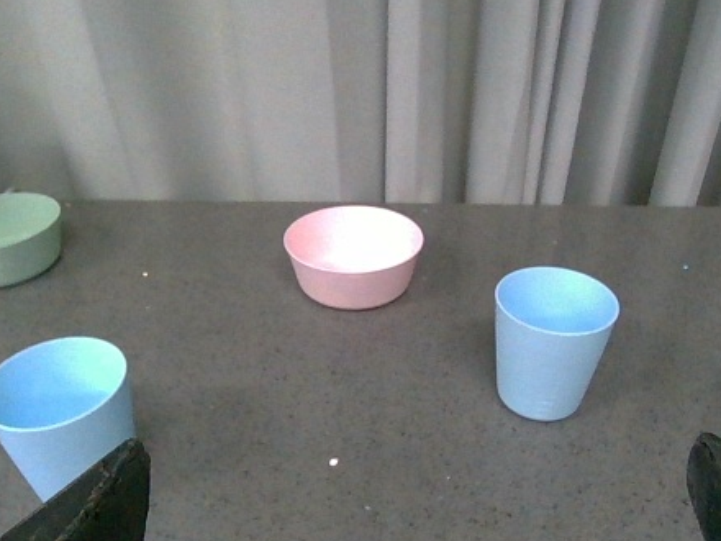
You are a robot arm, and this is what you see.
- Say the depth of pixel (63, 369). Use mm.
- ~387 mm.
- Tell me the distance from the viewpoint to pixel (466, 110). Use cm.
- ~69.7 cm.
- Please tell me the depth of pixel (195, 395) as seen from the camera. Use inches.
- ~18.1 in.
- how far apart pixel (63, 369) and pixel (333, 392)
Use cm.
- ~17.8 cm.
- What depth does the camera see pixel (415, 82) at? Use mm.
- ~649 mm.
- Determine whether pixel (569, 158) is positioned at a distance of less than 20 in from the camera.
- No.
